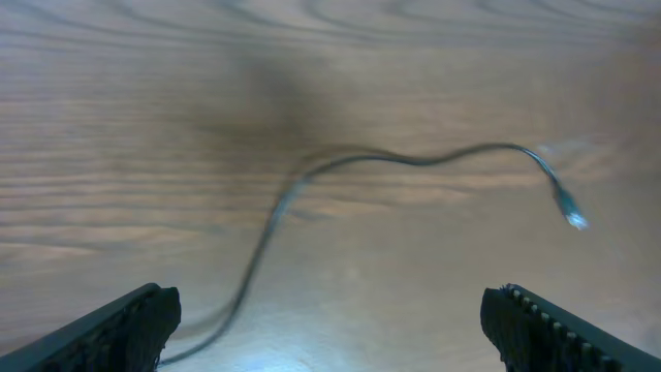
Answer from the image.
Input: Before grasping the small plug, should you move the gripper right? Return a boolean.
Output: True
Input: The small plug: how far in front of the fingers, along the direction the hand points, in mm? Roughly is fine. Just the number.
Output: 275
